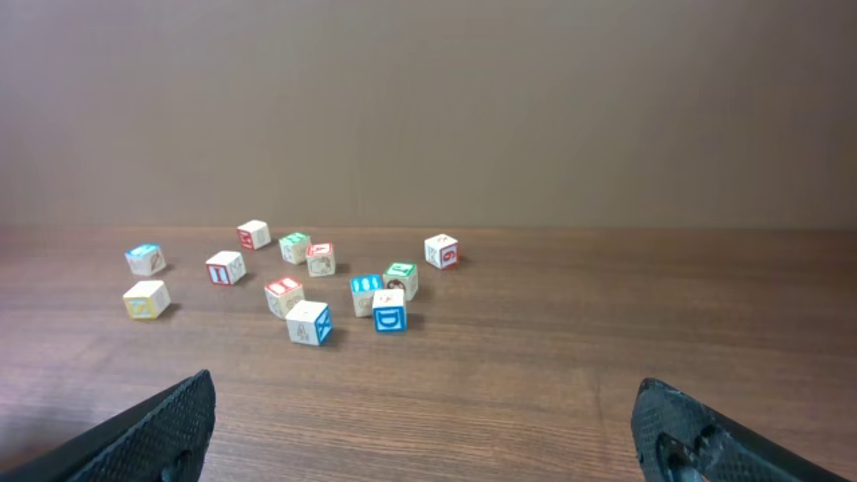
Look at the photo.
Someone directly in front of the camera, looking back at it, wants to face the red-faced cube at (284, 292). Should they turn left or right? Answer: Right.
A puck slides from the red-faced cube at (284, 292) horizontally toward the right border of the image. Will it go over the image's central vertical line? Answer: Yes.
